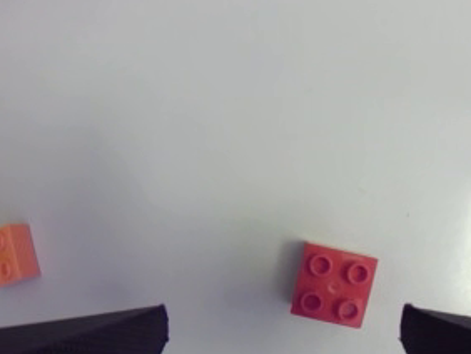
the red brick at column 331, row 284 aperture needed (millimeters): 31
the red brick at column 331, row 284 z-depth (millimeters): 159
